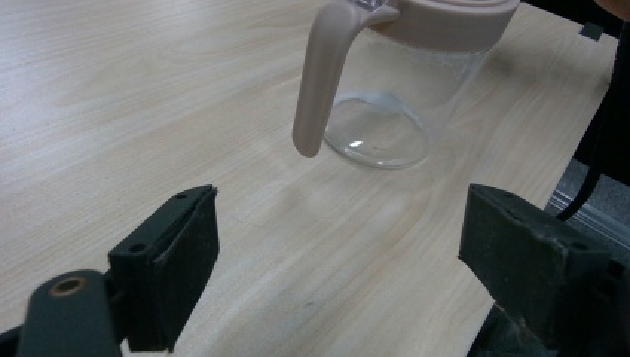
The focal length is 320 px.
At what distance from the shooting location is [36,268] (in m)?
0.129

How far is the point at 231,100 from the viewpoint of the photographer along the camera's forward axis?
0.215 meters

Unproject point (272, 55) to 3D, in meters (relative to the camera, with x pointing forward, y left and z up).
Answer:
(0.259, 0.034, 0.099)

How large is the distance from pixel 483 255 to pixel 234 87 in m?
0.193

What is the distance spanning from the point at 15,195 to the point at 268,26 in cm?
22.6

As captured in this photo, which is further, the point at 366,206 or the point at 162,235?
the point at 366,206

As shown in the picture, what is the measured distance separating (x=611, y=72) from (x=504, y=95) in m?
0.147

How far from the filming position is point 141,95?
0.676ft

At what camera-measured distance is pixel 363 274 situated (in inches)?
5.78

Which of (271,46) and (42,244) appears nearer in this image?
(42,244)

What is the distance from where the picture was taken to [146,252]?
6.3 centimetres

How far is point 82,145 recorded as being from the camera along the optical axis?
174 millimetres

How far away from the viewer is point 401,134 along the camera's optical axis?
174mm

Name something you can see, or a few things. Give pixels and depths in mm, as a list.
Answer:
- jar [387,112]: 163 mm

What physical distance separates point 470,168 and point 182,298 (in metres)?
0.185

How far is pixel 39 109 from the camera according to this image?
187 millimetres

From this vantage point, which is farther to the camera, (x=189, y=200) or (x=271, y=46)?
(x=271, y=46)

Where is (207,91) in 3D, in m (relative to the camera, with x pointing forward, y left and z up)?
(0.218, 0.073, 0.059)
